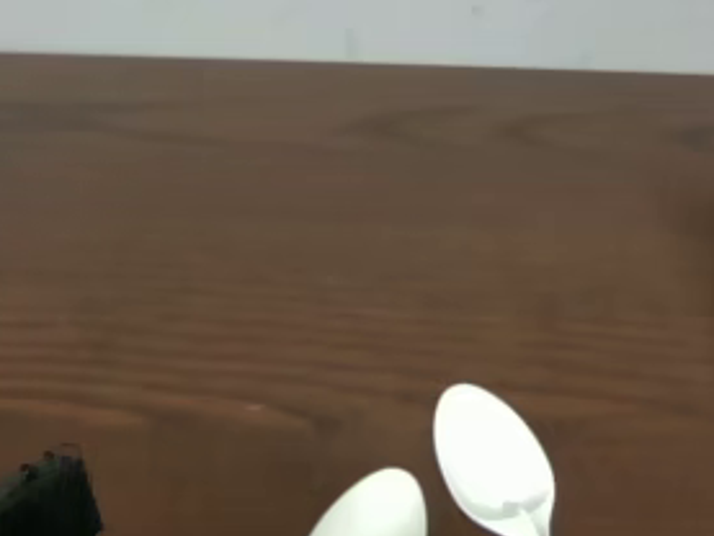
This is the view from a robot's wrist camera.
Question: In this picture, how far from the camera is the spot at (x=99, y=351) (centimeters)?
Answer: 36.5 centimeters

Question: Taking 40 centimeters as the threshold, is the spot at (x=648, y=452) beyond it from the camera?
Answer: no

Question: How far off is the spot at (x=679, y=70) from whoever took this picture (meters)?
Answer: 0.580 meters

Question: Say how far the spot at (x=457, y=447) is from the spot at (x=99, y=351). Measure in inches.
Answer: 6.2 inches

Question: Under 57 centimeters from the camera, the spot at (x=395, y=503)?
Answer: yes

